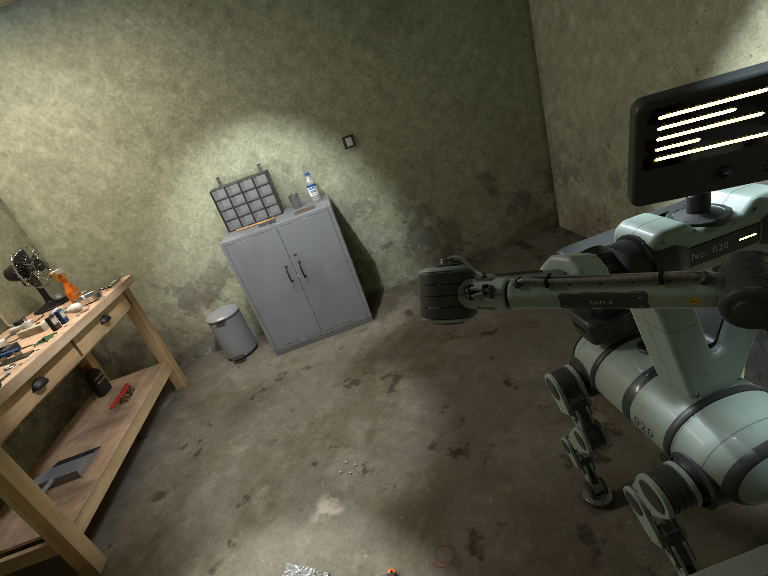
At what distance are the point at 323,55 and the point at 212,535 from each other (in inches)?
109.85

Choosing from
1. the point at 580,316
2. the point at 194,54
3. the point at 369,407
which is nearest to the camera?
the point at 580,316

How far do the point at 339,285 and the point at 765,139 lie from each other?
2422 millimetres

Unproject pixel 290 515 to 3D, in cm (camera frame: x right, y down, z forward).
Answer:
(-39.3, 95.5, 173.1)

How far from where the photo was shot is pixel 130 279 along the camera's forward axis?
270.9 centimetres

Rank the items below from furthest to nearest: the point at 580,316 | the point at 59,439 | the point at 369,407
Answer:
the point at 59,439 → the point at 369,407 → the point at 580,316

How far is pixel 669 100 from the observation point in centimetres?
59.7

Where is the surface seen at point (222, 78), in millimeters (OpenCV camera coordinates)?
(-1049, -1361, 2679)

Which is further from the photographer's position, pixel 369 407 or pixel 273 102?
pixel 273 102

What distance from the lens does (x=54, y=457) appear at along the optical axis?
223.3cm

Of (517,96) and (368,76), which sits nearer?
(368,76)

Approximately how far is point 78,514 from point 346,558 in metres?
1.216

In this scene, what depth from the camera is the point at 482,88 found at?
2975 millimetres

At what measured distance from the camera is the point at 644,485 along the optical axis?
0.875 metres

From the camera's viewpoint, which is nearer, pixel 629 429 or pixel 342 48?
pixel 629 429

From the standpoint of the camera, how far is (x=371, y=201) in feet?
10.303

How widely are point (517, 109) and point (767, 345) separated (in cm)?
231.2

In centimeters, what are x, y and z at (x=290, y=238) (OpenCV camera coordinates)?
(-60.9, -32.2, 268.6)

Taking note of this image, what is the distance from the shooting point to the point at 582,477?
4.884ft

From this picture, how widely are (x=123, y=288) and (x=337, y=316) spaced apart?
1369 millimetres

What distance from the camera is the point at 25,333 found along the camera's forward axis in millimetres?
2103

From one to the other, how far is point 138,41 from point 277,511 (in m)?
2.793

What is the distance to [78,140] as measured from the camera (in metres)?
2.670
